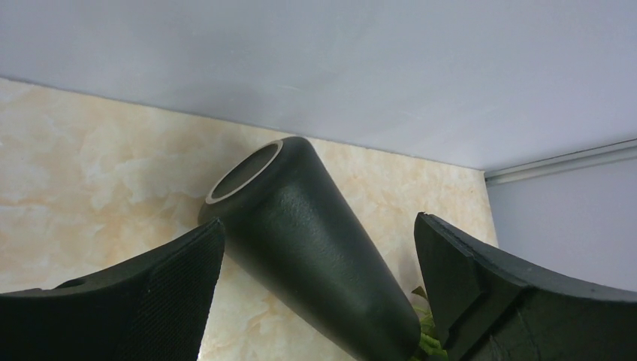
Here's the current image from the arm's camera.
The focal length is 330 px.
Please tell me the depth of point (471, 117) as seen from the camera. A rough figure will do. about 37 cm
Tell me the distance from the viewpoint to point (140, 100). A rough figure will do. about 24 cm
What is the distance between the camera and point (290, 228)? A rough figure will do. about 20 cm
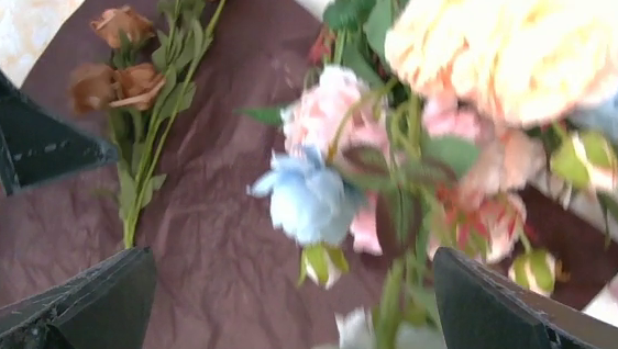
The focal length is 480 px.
Please tell me the depth of point (466, 322) as seen from the camera. A rough figure will do. about 12 cm
Tell me the distance from the viewpoint to point (273, 85). A rough figure will do. about 42 cm
What is the distance between the camera and point (199, 222)? A rough figure will do. about 42 cm
